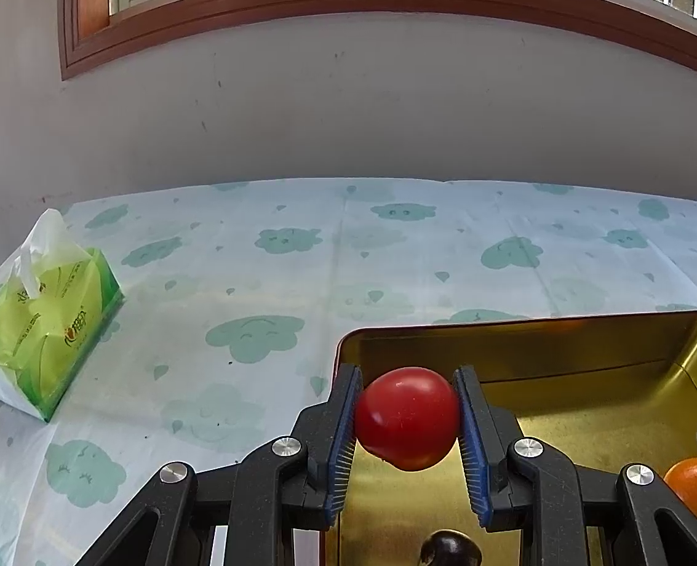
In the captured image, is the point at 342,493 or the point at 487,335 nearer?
the point at 342,493

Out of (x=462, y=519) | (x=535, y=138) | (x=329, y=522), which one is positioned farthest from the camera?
(x=535, y=138)

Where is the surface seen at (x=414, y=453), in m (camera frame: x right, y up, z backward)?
(0.017, -0.046, -0.094)

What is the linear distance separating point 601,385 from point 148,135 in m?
0.726

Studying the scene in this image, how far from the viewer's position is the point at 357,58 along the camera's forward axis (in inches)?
18.78

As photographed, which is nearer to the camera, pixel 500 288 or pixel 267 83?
pixel 500 288

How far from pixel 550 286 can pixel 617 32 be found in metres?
0.458

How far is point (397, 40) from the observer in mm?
453

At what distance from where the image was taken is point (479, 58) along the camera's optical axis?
44.9cm

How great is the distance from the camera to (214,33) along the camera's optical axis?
0.469m

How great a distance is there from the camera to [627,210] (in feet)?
1.241

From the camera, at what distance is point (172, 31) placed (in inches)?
18.17

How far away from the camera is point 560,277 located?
283 mm

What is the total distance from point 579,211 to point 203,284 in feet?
1.337

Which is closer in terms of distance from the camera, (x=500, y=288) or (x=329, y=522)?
(x=329, y=522)

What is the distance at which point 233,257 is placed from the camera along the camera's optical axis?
33.6cm

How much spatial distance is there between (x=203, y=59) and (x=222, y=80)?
0.052 m

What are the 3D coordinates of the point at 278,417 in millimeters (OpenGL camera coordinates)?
(-41, -74, -200)

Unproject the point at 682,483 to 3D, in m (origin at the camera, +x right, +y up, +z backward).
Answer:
(0.150, -0.097, -0.105)

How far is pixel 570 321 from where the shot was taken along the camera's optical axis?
0.570ft

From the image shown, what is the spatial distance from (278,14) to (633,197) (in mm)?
577

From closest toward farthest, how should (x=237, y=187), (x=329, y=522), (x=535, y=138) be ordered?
(x=329, y=522), (x=237, y=187), (x=535, y=138)

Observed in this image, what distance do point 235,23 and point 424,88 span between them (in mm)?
307
